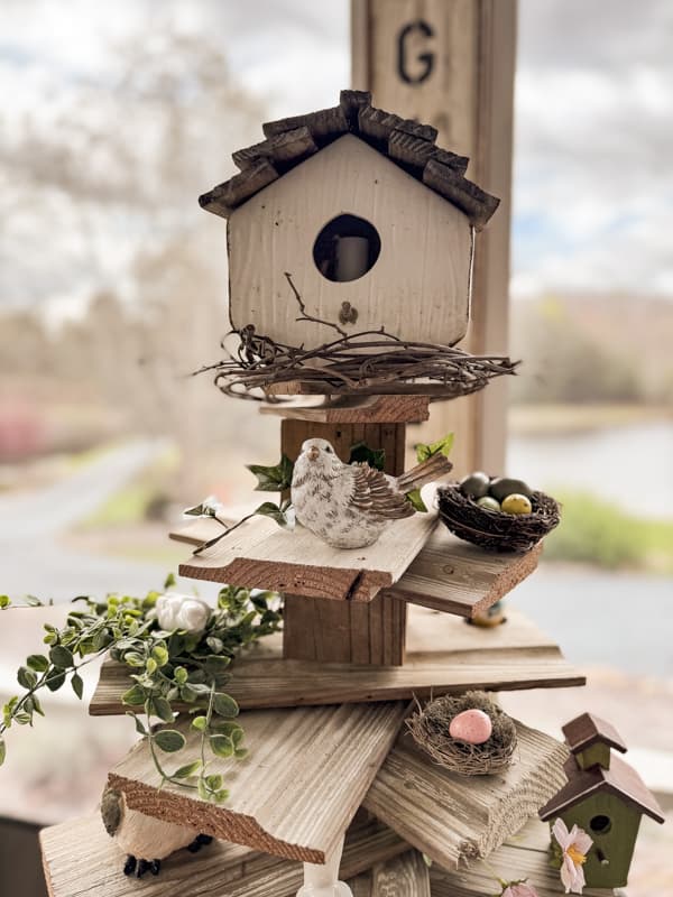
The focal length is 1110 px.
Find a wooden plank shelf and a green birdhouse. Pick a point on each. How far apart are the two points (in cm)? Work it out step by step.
Wooden plank shelf: pixel (422, 671), depth ≈ 89.8 cm
Green birdhouse: pixel (602, 801), depth ≈ 84.3 cm
Offset across the image ≈ 15.9 cm
Depth offset = 89.8 − 84.3 = 5.5 cm
Distance = √(offset across the image² + depth offset²) = √(15.9² + 5.5²) = 16.8 cm
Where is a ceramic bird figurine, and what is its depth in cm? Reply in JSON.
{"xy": [353, 495], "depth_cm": 77.5}
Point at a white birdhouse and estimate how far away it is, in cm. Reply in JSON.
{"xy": [350, 228], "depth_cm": 87.2}
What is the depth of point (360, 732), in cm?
83.9
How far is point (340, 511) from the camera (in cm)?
77.3
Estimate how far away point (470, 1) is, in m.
1.034
